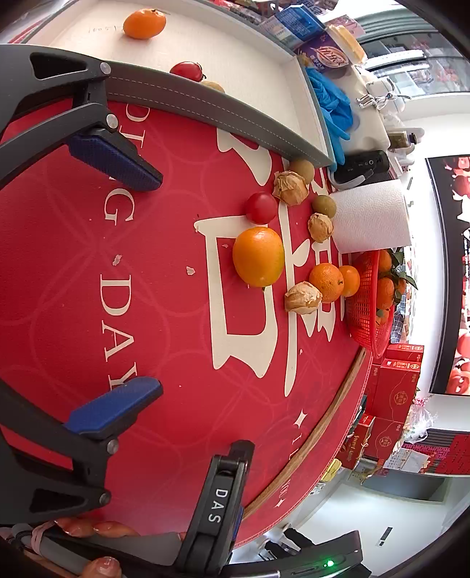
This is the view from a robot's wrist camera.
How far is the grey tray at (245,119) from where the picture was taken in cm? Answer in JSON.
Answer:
{"estimate_cm": 12.9}
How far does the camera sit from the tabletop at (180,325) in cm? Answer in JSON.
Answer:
{"estimate_cm": 12.4}
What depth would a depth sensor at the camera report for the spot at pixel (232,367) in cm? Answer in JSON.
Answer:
{"estimate_cm": 14.8}
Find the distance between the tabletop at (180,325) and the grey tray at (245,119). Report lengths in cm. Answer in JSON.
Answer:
{"estimate_cm": 14.9}
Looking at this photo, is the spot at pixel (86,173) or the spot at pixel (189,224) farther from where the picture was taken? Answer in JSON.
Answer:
{"estimate": "spot at pixel (189,224)"}
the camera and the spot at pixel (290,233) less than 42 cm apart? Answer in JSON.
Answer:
{"estimate": true}
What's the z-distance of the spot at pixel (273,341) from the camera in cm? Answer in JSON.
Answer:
{"estimate_cm": 17.3}
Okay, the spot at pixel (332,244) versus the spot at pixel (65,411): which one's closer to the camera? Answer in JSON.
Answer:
{"estimate": "spot at pixel (65,411)"}
